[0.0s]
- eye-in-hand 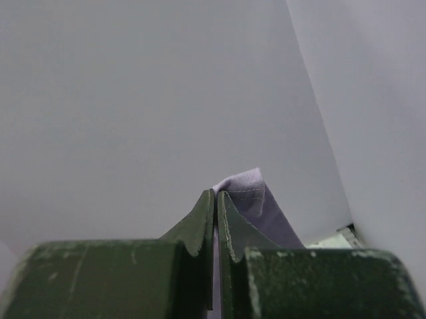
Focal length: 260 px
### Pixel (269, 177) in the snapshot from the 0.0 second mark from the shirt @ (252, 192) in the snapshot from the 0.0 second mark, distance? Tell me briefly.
Roughly 731 mm.

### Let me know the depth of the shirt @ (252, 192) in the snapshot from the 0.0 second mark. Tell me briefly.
Its depth is about 159 mm.

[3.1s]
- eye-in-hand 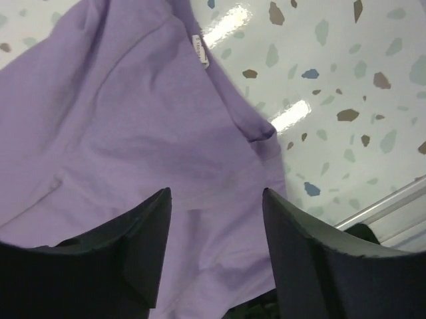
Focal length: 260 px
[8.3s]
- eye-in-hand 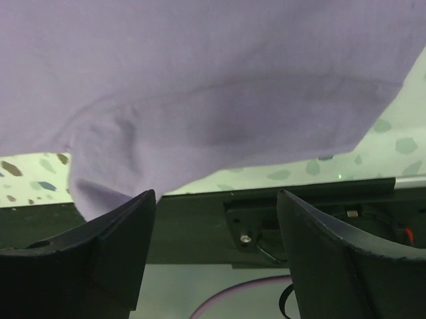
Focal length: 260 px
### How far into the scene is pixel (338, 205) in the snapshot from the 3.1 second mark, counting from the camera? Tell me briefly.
Roughly 288 mm from the viewpoint.

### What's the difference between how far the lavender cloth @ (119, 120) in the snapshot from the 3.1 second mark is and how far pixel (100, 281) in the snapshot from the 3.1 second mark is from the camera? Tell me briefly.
I'd say 207 mm.

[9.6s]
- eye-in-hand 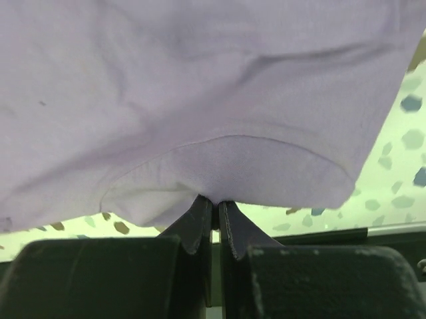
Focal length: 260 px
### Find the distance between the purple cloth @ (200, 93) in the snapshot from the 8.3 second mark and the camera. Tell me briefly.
I'd say 160 mm.

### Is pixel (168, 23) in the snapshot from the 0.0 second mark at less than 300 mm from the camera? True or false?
False.

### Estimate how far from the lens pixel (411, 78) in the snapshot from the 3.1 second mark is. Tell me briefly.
245 mm, roughly.

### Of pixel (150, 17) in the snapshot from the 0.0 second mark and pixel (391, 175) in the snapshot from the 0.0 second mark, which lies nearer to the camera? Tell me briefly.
Closer: pixel (391, 175) in the snapshot from the 0.0 second mark

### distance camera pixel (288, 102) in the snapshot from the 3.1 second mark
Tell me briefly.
Pixel (288, 102) in the snapshot from the 3.1 second mark sits about 256 mm away.

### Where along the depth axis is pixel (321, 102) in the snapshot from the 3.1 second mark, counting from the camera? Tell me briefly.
Close to 255 mm.

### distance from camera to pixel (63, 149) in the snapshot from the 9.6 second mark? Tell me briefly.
It's about 241 mm away.

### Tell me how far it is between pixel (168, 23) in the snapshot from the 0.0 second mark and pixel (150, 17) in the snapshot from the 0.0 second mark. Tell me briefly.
approx 50 mm

